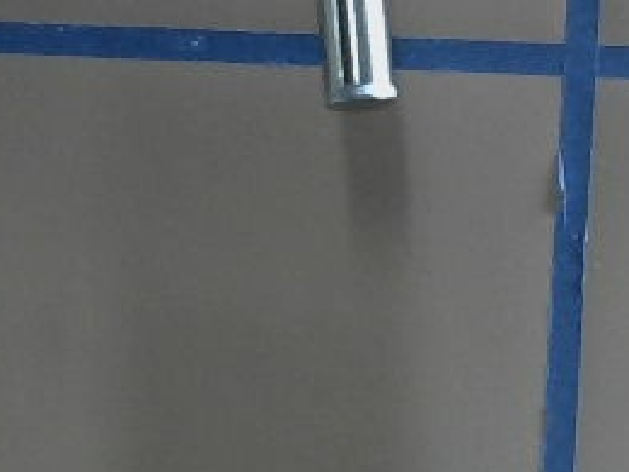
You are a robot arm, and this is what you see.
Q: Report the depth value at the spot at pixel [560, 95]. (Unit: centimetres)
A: Close to 33.0 centimetres.
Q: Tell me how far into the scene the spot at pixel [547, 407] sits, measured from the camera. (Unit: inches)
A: Looks like 13.3 inches.
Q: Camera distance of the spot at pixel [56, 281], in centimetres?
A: It's 36.4 centimetres away.
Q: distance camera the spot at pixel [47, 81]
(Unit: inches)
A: 14.2 inches, roughly.
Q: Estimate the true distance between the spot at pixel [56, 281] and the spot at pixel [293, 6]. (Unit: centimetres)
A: Approximately 11.3 centimetres.
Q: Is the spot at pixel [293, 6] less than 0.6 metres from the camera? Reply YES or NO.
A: YES
